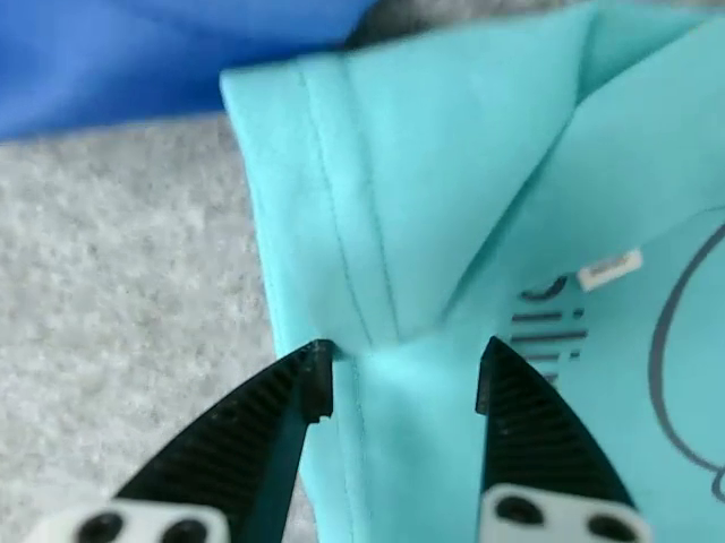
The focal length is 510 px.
Q: What distance separates the spot at (196, 17) from the camera, in millimeters? Format: JSON
A: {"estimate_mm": 71}
Q: Find the depth of the spot at (276, 393). (in millimeters) Format: JSON
A: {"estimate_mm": 107}
Q: The spot at (534, 138) — depth, in millimeters? Format: JSON
A: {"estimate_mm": 101}
Q: Camera-wise, the spot at (349, 436) or the spot at (205, 125), which is closer? Format: JSON
A: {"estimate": "spot at (205, 125)"}
Q: How far does the spot at (560, 209) lie from the point of view of this shot, in millimeters? Format: JSON
A: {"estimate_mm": 109}
